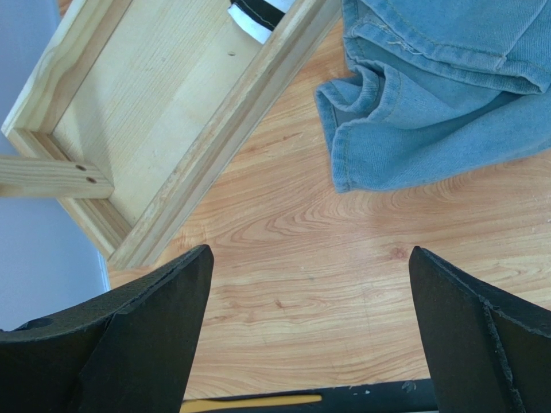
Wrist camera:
the denim garment seen at [475, 86]/the spot at pixel [325, 277] closer to camera - the denim garment seen at [475, 86]
depth order the spot at pixel [543, 371] vs the spot at pixel [367, 159] - farther - the spot at pixel [367, 159]
range to the spot at pixel [243, 19] - 34.7 centimetres
